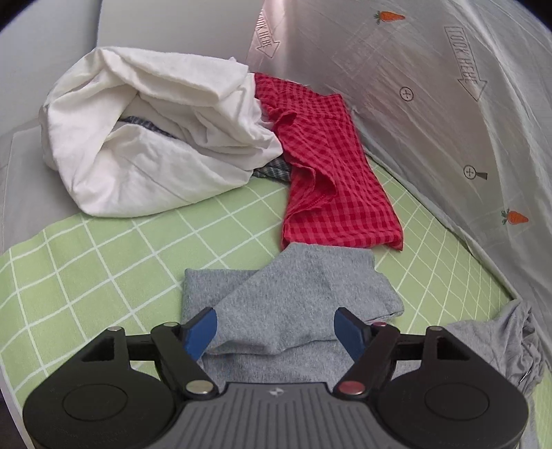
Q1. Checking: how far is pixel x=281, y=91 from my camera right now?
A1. 0.460 m

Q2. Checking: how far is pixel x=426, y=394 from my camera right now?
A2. 0.051 m

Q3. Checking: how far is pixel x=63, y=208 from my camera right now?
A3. 0.215 m

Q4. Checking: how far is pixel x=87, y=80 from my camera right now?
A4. 0.203 m

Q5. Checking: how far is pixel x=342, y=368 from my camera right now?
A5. 0.201 m

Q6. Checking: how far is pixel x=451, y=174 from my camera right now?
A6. 0.399 m

